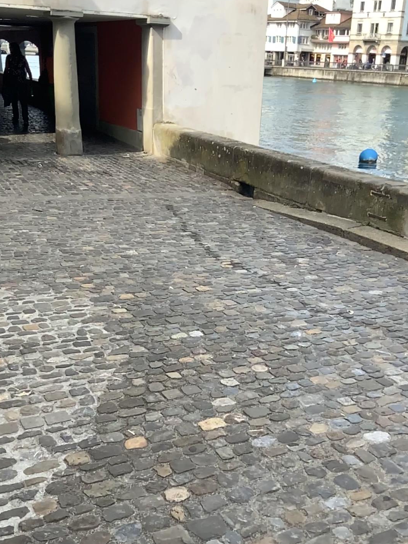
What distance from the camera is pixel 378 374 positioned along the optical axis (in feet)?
11.2

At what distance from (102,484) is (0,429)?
1.97ft

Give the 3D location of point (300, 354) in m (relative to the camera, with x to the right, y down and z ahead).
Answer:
(0.58, 0.49, 3.61)

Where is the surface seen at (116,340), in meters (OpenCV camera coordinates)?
(-0.52, 0.41, 3.64)

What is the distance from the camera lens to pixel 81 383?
3104 mm

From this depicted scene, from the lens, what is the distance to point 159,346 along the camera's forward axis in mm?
3599

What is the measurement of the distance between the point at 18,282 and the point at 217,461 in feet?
8.16

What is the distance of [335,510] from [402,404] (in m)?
1.02

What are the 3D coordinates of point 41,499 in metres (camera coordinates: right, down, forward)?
(-0.60, 0.83, 2.23)

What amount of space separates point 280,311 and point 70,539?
8.27ft

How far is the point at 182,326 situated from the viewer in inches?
154

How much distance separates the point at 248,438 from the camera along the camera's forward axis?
8.81 ft

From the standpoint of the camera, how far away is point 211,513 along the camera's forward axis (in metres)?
2.20

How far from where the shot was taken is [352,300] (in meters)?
4.62

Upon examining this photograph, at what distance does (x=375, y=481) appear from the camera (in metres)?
2.43

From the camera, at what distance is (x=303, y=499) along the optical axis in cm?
230
